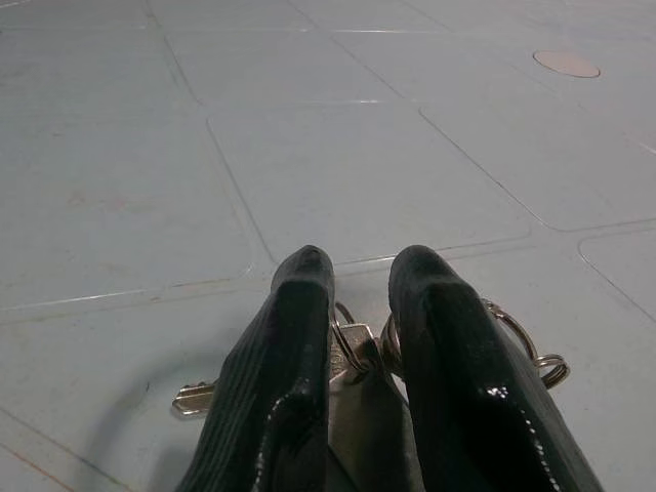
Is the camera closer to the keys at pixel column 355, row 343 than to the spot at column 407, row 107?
yes
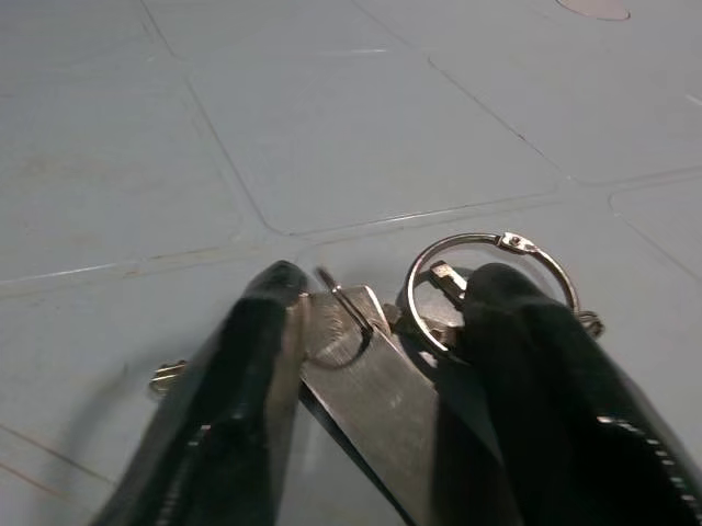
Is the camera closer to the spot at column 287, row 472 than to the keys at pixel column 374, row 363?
yes
